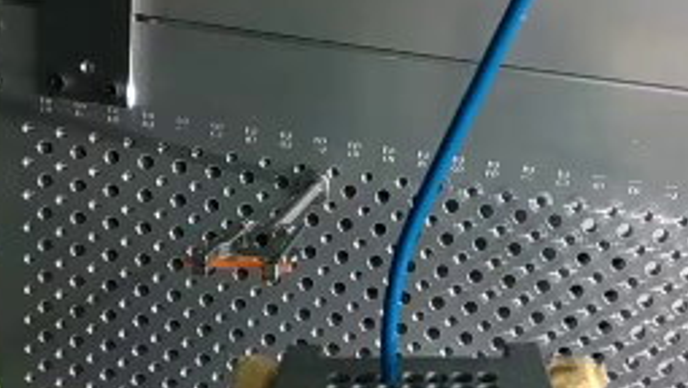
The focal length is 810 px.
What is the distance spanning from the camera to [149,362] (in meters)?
0.515

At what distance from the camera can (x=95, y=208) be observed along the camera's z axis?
499 mm

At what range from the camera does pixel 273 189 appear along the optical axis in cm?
47.9

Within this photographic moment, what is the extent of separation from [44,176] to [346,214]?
0.594ft

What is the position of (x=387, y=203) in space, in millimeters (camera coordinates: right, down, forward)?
(25, 5, 471)

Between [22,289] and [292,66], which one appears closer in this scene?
[292,66]

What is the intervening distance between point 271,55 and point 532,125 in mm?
150

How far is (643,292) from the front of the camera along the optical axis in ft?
1.504

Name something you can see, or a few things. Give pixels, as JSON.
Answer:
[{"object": "blue cable", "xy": [443, 165]}]

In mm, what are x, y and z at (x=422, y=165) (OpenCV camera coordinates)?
(45, -16, 463)

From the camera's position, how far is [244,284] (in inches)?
19.45

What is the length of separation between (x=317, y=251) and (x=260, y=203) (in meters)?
0.044

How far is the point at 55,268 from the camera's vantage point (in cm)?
51.1

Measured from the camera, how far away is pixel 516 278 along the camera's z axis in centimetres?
46.8

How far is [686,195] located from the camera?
44.4cm

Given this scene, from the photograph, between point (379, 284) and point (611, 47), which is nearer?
point (611, 47)

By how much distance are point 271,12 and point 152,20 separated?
0.068 meters

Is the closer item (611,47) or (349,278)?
(611,47)
